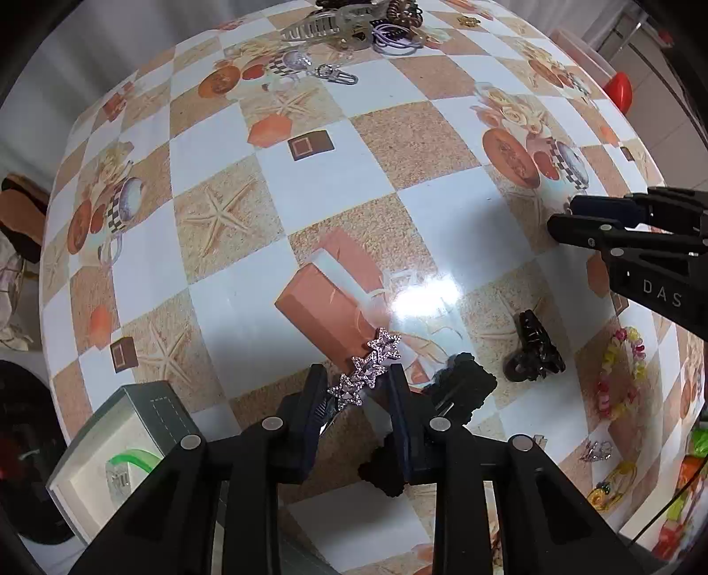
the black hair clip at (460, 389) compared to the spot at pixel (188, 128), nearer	black hair clip at (460, 389)
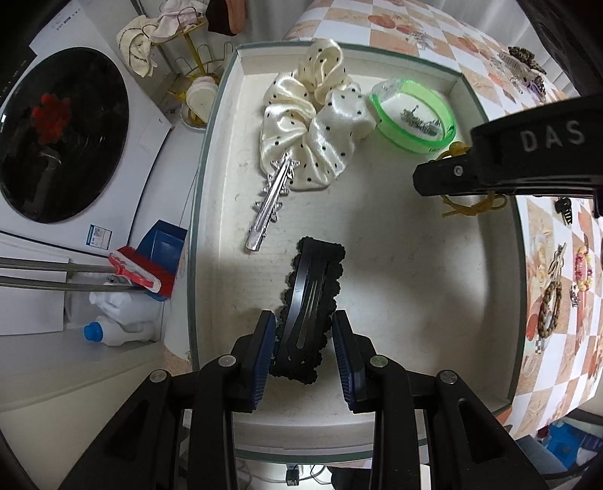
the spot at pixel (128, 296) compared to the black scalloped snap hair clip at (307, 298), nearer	black scalloped snap hair clip at (307, 298)
